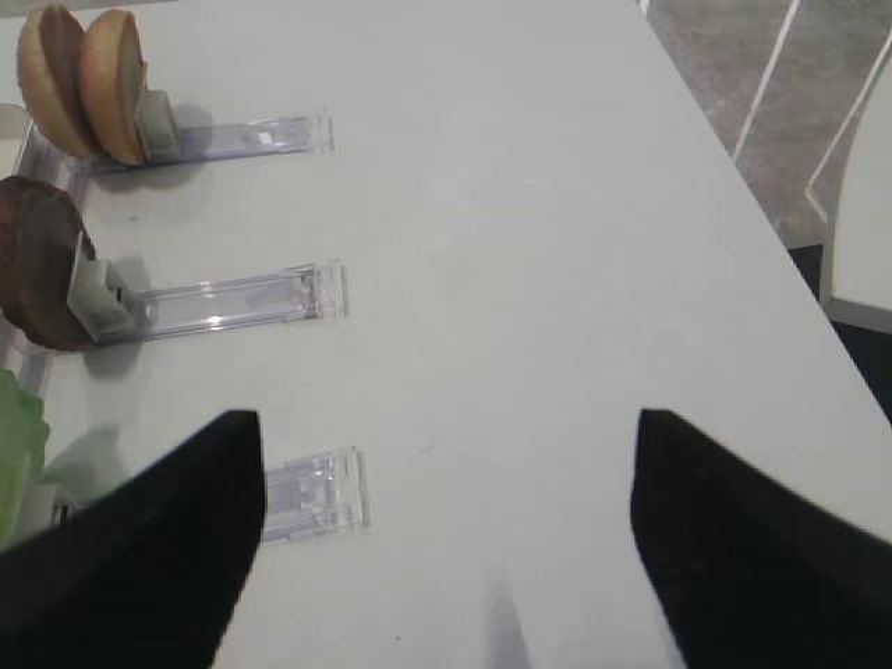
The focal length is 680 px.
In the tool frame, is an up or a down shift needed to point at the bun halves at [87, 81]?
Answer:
Move up.
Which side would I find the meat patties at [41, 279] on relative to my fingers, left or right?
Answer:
The answer is left.
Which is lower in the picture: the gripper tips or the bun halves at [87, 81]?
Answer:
In the picture, the gripper tips appear lower than the bun halves at [87, 81].
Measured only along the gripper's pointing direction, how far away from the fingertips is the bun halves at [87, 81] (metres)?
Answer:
That'd be 0.326m.
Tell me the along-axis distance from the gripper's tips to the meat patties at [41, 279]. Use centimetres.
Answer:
Close to 20.8cm.
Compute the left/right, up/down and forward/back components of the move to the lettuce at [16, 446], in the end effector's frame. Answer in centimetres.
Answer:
You'd move 17.3cm left, 8.3cm down and 13.3cm forward.
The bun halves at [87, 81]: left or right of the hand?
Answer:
Hmm, left.
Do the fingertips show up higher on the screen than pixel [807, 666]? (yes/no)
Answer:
Yes.
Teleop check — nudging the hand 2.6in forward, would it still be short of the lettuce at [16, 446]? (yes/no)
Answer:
yes
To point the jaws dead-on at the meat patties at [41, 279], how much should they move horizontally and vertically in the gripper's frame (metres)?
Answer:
You'd move 0.194m left and 0.038m down.
